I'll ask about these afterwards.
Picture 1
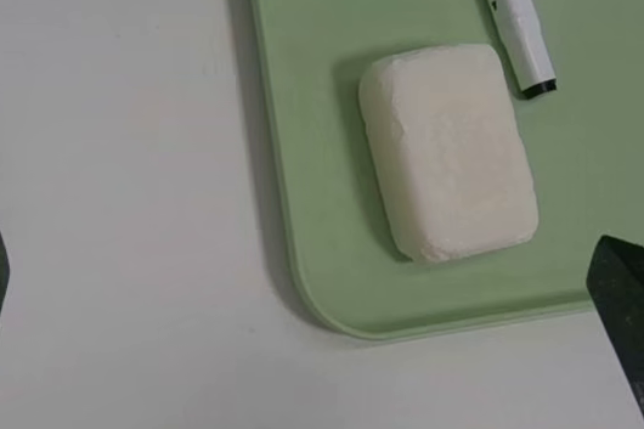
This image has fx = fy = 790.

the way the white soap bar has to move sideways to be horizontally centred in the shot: left.
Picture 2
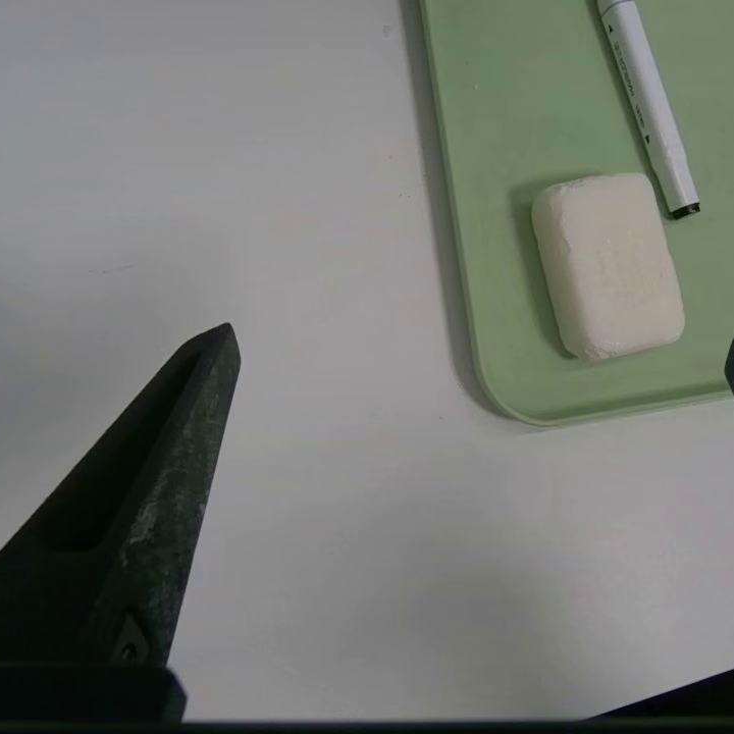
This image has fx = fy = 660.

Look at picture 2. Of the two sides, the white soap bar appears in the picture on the right.
